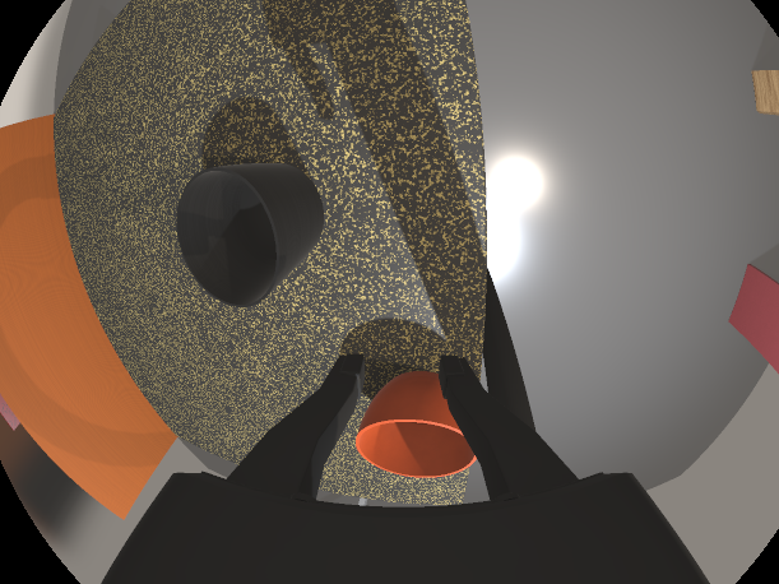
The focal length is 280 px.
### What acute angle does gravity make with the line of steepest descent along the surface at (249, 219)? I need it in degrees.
89 degrees

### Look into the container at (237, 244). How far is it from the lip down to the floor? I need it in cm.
8.3 cm

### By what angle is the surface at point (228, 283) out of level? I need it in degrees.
88 degrees

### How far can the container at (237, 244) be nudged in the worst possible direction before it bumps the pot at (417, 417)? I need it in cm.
15.1 cm

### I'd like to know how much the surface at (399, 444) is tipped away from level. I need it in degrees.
80 degrees

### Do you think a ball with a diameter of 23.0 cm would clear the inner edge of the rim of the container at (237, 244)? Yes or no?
No

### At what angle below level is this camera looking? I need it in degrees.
60 degrees

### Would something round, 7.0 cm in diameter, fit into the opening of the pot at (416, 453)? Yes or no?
Yes

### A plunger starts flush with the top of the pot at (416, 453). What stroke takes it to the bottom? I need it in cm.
7.4 cm

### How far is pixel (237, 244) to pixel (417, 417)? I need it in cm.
24.2 cm

